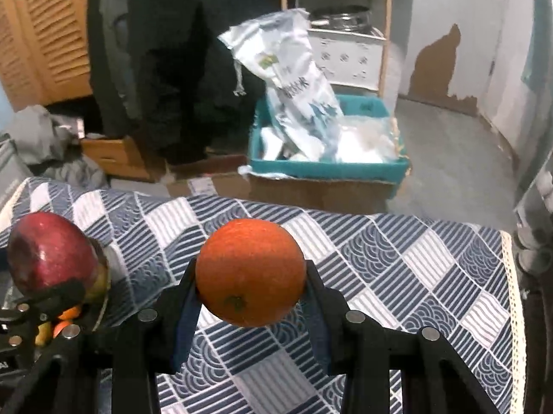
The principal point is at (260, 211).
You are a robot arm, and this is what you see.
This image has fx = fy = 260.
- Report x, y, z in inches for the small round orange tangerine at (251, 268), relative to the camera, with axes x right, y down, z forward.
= (0.0, 0.9, 3.5)
